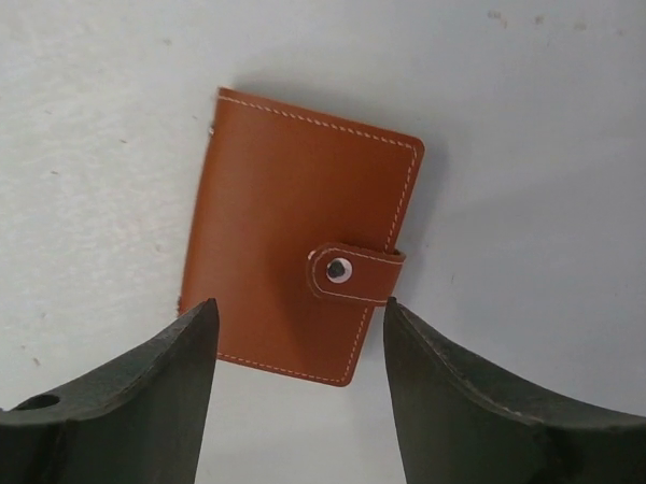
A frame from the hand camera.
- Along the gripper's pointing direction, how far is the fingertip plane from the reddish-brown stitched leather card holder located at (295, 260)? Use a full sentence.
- Along where the gripper points, the separation between its tips and the reddish-brown stitched leather card holder is 30 mm.
